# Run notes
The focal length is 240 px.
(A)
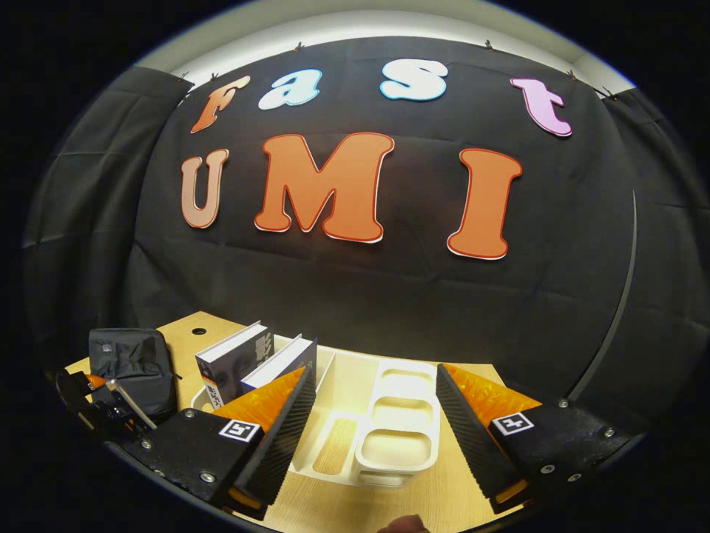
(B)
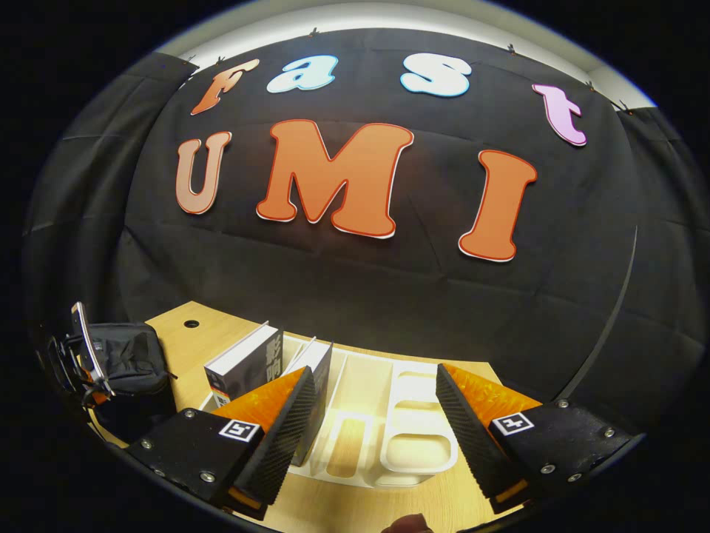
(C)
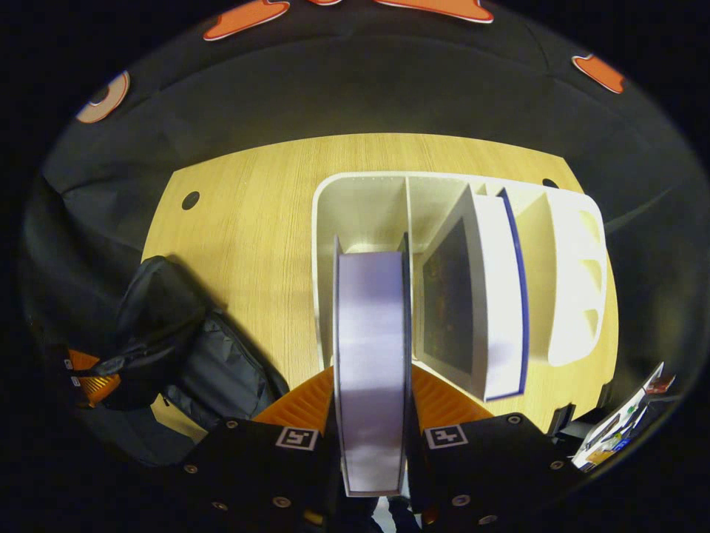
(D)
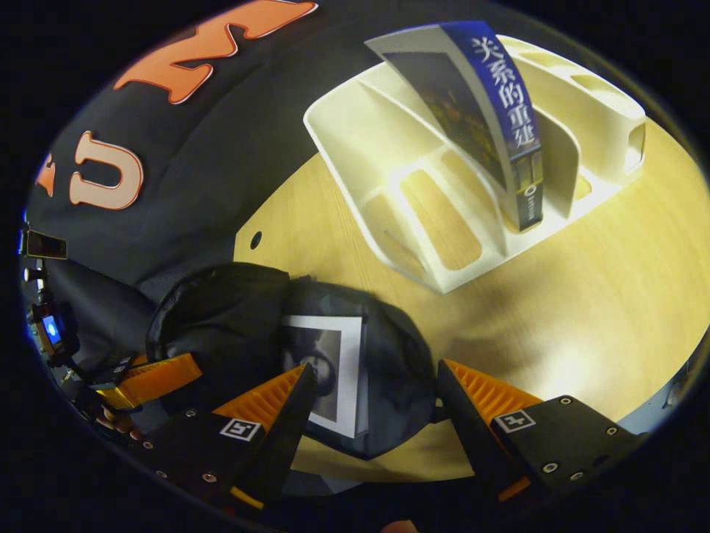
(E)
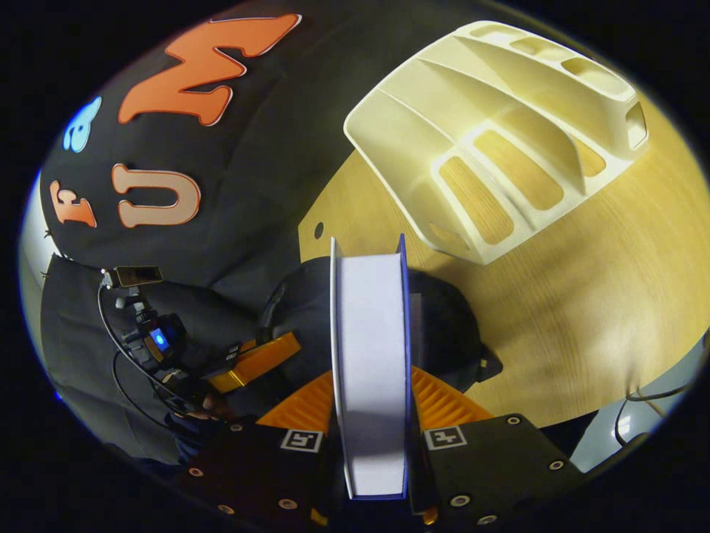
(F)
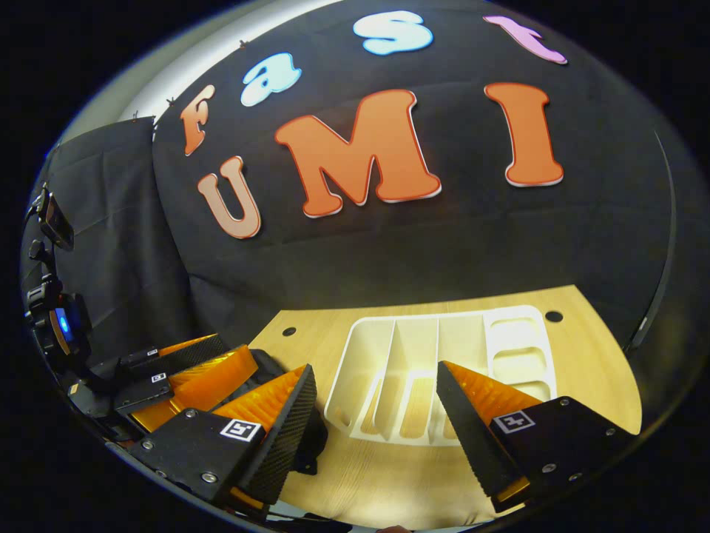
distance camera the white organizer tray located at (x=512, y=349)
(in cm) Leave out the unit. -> 26.4
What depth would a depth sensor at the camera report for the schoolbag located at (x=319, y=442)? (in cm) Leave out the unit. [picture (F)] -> 32.9
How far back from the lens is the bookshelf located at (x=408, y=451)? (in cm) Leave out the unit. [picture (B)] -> 19.7
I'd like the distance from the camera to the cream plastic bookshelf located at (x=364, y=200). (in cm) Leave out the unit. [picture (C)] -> 24.9
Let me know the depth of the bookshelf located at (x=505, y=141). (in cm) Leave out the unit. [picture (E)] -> 24.8
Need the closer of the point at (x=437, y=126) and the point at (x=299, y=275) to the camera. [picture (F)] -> point at (x=437, y=126)
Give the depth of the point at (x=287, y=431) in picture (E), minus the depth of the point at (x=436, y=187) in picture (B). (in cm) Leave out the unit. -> -39.8
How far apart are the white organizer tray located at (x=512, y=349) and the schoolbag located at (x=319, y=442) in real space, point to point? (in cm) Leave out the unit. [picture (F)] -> 38.7
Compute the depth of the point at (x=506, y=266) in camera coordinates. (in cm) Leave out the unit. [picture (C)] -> 12.8
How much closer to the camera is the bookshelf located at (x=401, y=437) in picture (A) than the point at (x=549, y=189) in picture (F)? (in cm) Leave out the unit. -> 16.8
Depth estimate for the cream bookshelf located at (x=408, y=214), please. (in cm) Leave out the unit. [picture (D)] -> 30.2
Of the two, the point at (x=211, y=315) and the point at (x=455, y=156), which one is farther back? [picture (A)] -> point at (x=211, y=315)
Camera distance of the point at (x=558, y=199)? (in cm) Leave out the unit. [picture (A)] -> 40.1
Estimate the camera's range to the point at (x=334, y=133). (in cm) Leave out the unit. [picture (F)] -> 47.5
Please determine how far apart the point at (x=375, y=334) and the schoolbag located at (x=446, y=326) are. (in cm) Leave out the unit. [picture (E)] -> 18.4
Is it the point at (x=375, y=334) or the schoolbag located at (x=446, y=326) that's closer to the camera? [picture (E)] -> point at (x=375, y=334)
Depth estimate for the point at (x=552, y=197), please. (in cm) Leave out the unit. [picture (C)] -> 18.9
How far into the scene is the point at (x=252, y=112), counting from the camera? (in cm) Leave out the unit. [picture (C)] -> 33.7
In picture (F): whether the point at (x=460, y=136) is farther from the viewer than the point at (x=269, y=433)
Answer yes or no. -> yes
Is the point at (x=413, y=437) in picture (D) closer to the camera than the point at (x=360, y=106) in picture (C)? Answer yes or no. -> yes
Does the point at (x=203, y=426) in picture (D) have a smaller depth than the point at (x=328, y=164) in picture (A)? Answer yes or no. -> yes
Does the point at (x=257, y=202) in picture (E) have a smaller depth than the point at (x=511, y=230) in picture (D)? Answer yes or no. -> no
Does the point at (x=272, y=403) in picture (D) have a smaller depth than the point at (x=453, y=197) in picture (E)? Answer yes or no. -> yes
